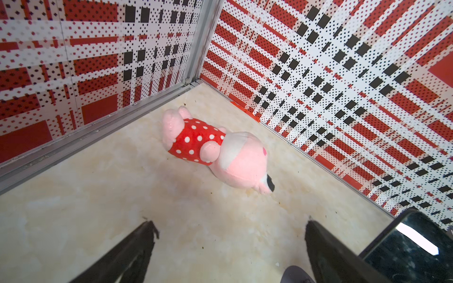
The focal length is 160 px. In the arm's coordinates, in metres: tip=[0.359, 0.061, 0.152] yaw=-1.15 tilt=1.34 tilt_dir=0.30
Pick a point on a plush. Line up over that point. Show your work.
Plush: at (233, 153)
Where the gripper would land: (172, 280)
Gap right in the picture ≈ 0.040 m
Gap up in the picture ≈ 0.129 m
Picture right, in the arm's axes = (cos(yaw), sin(yaw)) = (cos(-1.15), sin(-1.15)) = (0.408, -0.913)
Picture up, in the arm's axes = (-sin(yaw), cos(yaw)) = (0.913, 0.408)
Move = gap right × picture right + gap up × picture up = 0.040 × (0.408, -0.913) + 0.129 × (0.913, 0.408) = (0.134, 0.016) m
Goal = tip + move = (0.359, 0.061) + (0.134, 0.016) = (0.493, 0.077) m
Distance to move = √(0.134² + 0.016²) = 0.135 m
Already lined up (within 0.02 m)? 0.135 ≥ 0.02, so no
